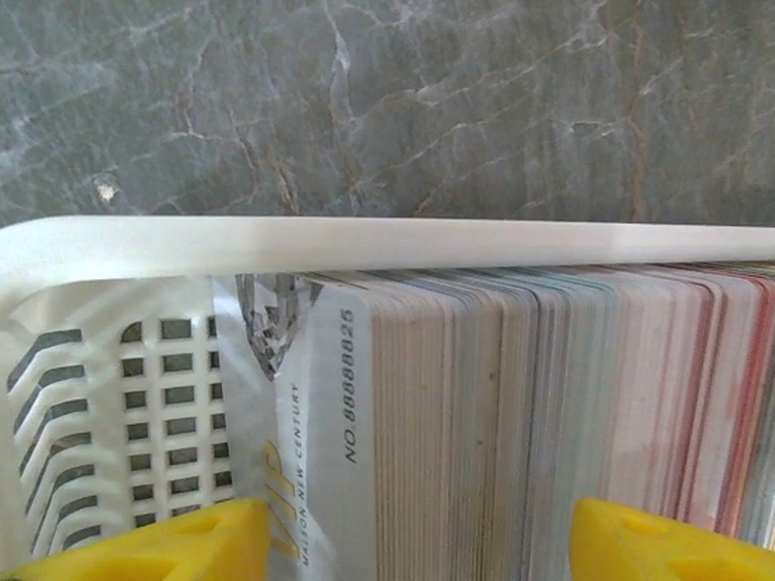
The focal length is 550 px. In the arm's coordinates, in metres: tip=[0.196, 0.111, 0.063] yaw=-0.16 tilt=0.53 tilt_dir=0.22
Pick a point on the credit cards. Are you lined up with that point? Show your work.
Credit cards: at (527, 451)
Spot straight below the gripper: (422, 524)
Error right in the image ≈ 0.017 m
Error up in the image ≈ 0.012 m
Image right, in the arm's axes = (cos(yaw), sin(yaw)) = (cos(-0.16), sin(-0.16)) = (0.987, -0.159)
Image up, in the arm's axes = (-sin(yaw), cos(yaw)) = (0.159, 0.987)
Move = error right · image right + error up · image up = 0.017 · (0.987, -0.159) + 0.012 · (0.159, 0.987) = (0.019, 0.009) m
Target = tip + move = (0.196, 0.111) + (0.019, 0.009) = (0.215, 0.120) m
Distance to move = √(0.019² + 0.009²) = 0.021 m
Lined up (within 0.02 m)? 0.021 ≥ 0.02, so no
